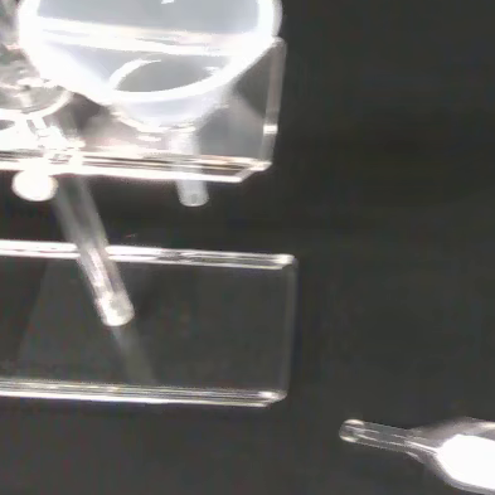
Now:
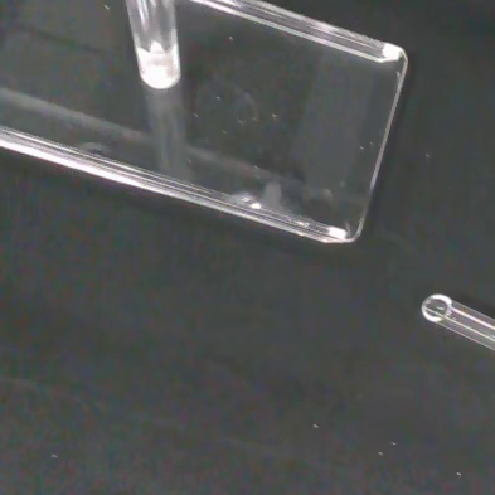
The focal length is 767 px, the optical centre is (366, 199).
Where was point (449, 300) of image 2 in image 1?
[358, 422]
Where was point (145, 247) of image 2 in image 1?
[126, 442]
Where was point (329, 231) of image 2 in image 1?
[262, 395]
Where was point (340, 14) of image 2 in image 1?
[243, 243]
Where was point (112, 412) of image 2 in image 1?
out of view
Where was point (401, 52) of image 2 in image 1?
[292, 257]
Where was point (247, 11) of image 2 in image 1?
[174, 259]
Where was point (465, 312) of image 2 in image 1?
[372, 428]
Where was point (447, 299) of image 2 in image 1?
[357, 421]
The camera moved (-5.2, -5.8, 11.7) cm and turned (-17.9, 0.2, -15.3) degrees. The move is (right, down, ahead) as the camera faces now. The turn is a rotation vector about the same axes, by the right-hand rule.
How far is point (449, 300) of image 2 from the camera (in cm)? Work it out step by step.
Match in image 1: (358, 422)
Lens distortion: small
With the camera's turn undone = (358, 422) rotated by (17.9, -0.2, 15.3) degrees = (331, 169)
Parallax in y = 169 - 300 = -131 px
Pixels from centre = 169 - 199 = -30 px
Depth = (focal length × move down - pixels from centre × move ahead) / parallax = (767 × (-5.8) - (-30) × 11.7) / (-131) = (-4448.6 - (-351)) / (-131) = -4097.6 / (-131) = 31.3 cm
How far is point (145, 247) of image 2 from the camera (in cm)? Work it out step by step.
Match in image 1: (126, 442)
Lens distortion: small
With the camera's turn undone = (126, 442) rotated by (17.9, -0.2, 15.3) degrees = (109, 129)
Parallax in y = 129 - 247 = -118 px
Pixels from centre = 129 - 199 = -70 px
Depth = (focal length × move down - pixels from centre × move ahead) / parallax = (767 × (-5.8) - (-70) × 11.7) / (-118) = (-4448.6 - (-819)) / (-118) = -3629.6 / (-118) = 30.8 cm
